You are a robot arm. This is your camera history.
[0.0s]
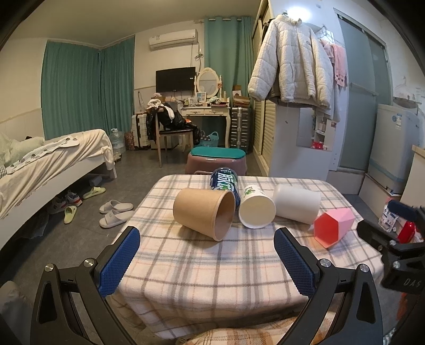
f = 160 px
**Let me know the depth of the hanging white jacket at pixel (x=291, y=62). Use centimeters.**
Approximately 76.9 cm.

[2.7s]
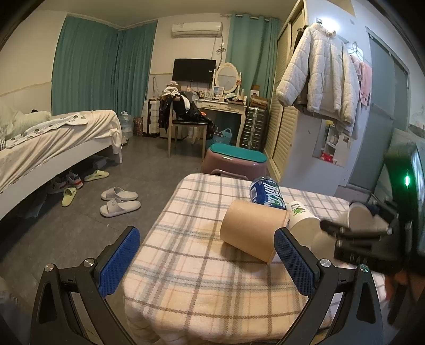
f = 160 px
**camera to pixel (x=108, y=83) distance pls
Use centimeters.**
Pixel (x=108, y=83) sits about 252.5 cm away.

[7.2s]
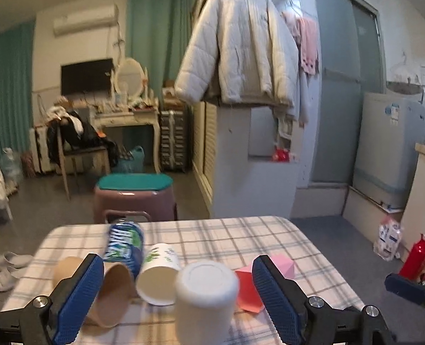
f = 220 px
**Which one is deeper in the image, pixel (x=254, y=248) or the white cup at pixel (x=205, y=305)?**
That's pixel (x=254, y=248).

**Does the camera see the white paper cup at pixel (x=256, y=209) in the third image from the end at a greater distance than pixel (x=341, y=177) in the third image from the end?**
No.

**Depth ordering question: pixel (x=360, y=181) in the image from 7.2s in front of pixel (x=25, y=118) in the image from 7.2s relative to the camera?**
Yes.

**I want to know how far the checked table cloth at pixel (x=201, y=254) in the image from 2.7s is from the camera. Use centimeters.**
23.6 cm, roughly.

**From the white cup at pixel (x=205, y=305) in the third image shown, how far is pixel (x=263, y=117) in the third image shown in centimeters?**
roughly 144.6 cm

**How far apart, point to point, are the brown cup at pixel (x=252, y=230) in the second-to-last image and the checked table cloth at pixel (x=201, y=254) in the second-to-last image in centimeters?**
roughly 8.9 cm

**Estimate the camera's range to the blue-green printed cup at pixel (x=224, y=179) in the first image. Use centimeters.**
Maybe 35.5 cm.

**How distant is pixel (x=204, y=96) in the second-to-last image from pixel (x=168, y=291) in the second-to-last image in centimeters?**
It's about 261.9 cm.

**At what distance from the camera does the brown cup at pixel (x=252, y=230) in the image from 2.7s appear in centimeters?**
About 20.7 cm.

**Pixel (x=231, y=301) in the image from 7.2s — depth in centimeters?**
Estimated at 18.9 cm.

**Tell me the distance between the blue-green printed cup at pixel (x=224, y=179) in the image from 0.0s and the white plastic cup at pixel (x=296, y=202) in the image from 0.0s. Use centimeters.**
approx 16.1 cm

